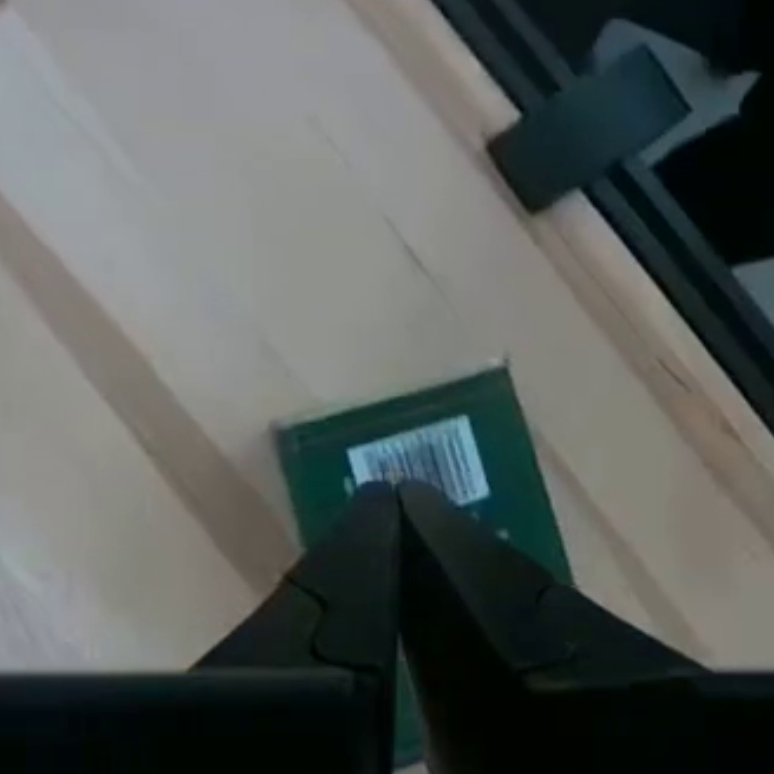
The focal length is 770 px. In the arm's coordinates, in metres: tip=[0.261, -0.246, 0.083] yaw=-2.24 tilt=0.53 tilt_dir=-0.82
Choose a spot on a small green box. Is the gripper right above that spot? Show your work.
Small green box: pixel (440, 435)
Where the gripper would land: (342, 508)
Gap right in the picture ≈ 0.019 m
Gap up in the picture ≈ 0.016 m
Picture right, in the arm's axes = (cos(yaw), sin(yaw)) = (cos(-2.24), sin(-2.24)) = (-0.620, -0.784)
Picture up, in the arm's axes = (-sin(yaw), cos(yaw)) = (0.784, -0.620)
Move = gap right × picture right + gap up × picture up = 0.019 × (-0.620, -0.784) + 0.016 × (0.784, -0.620) = (0.001, -0.025) m
Target = tip + move = (0.261, -0.246) + (0.001, -0.025) = (0.262, -0.271) m
Distance to move = √(0.001² + (-0.025)²) = 0.025 m
Lined up (within 0.02 m)? 0.025 ≥ 0.02, so no
